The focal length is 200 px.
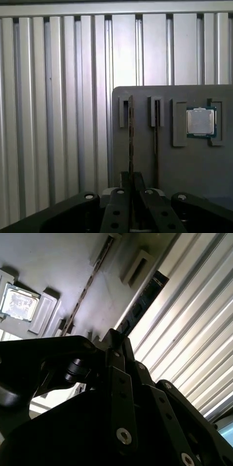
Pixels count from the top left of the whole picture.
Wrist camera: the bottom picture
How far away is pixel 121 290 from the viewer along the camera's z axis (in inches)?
8.45

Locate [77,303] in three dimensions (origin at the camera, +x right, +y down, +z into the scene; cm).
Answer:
(-4.4, -5.2, 21.9)

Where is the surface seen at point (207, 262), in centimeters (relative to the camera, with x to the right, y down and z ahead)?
(9.5, -9.2, 20.9)

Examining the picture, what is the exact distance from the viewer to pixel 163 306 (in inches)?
9.16

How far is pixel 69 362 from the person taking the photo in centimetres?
10.1

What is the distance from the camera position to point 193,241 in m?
0.20

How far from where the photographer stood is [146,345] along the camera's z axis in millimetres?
260

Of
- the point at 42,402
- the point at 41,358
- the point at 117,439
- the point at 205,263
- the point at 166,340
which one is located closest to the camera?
the point at 117,439

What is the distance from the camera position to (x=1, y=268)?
191mm

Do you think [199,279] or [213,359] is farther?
[213,359]

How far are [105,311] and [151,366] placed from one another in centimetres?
10.5

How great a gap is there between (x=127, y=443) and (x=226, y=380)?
287 millimetres

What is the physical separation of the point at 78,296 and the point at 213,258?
149mm

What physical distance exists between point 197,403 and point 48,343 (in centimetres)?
29.6

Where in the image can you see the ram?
[143, 299]

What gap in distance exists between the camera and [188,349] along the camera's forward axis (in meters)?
0.27

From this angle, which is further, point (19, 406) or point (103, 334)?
point (103, 334)

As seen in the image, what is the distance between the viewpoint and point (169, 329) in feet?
0.82
